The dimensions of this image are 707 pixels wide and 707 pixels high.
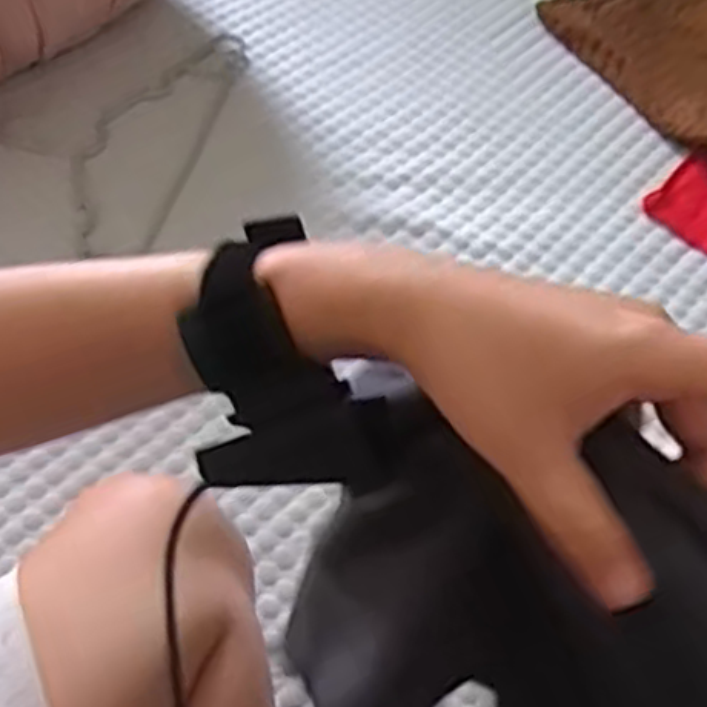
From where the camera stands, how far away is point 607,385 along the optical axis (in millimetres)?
310

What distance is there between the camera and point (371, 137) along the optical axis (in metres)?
0.96

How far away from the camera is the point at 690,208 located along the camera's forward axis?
91.9cm

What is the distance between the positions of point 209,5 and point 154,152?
0.25 m

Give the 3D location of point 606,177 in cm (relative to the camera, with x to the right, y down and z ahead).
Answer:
(22.7, -16.2, 94.9)

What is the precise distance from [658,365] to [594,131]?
2.392 feet

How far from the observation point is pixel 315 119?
972mm

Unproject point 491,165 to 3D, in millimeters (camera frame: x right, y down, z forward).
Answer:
(125, -176, 953)

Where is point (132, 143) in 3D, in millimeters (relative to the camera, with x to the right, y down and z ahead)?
(-211, -201, 935)

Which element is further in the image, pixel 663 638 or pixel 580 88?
pixel 580 88

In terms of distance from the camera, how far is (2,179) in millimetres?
888

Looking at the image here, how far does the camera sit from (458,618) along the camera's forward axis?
16.31 inches

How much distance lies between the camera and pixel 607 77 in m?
1.04

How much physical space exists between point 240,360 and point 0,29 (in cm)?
66.7

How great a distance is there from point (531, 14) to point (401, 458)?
33.52 inches

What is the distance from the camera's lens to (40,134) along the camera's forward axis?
95.0cm

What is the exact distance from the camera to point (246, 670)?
20.82 inches

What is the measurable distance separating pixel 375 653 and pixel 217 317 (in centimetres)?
17.1

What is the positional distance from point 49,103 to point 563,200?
505 mm
